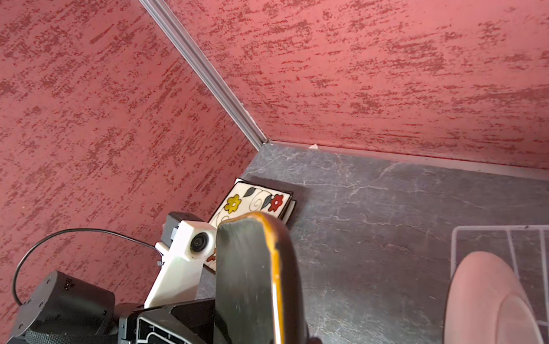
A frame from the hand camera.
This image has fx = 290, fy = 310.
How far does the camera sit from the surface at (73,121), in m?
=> Somewhere near 0.647 meters.
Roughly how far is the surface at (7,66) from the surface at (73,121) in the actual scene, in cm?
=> About 12.8 centimeters apart.
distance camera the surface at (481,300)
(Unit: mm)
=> Around 203 millimeters.
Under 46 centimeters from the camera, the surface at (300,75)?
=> Nope.
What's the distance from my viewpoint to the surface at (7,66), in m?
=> It's 0.577 meters away.
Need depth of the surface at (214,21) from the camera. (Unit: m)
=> 0.641 meters.
